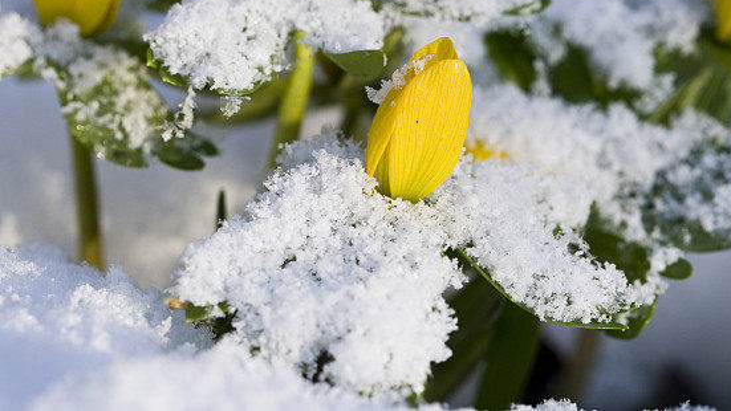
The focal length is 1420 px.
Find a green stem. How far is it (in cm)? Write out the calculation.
Pixel: (86, 206)
Edge pixels: (72, 134), (97, 268)
Span in pixels = √((97 − 72)² + (268 − 134)²) = 136 px
Real span ≈ 1.8 cm
Distance from the camera = focal length × real span ÷ span in pixels = 1420 × 1.8 ÷ 136 = 18.8 cm
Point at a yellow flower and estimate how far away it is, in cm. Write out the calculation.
Pixel: (421, 123)
Edge pixels: (396, 196), (450, 40)
Span in pixels = √((450 − 396)² + (196 − 40)²) = 165 px
Real span ≈ 1.9 cm
Distance from the camera = focal length × real span ÷ span in pixels = 1420 × 1.9 ÷ 165 = 16.4 cm
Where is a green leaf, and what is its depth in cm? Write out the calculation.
Pixel: (526, 308)
Edge pixels: (455, 249), (621, 328)
Span in pixels = √((621 − 455)² + (328 − 249)²) = 184 px
Real span ≈ 2.1 cm
Distance from the camera = focal length × real span ÷ span in pixels = 1420 × 2.1 ÷ 184 = 16.2 cm
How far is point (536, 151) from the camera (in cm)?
18.1
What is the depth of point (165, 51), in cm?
16.2
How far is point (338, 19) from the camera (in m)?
0.169
